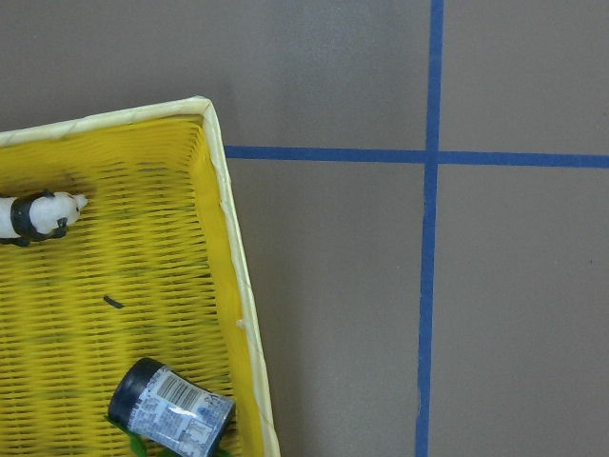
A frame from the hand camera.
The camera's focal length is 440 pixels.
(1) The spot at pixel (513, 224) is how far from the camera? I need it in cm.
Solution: 34.6
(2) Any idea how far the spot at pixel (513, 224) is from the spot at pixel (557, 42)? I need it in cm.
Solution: 14.9
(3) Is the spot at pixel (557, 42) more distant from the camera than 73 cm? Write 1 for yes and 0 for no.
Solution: 0
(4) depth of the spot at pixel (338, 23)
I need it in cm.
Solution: 35.4
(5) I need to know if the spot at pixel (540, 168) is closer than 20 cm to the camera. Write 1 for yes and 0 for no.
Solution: 0
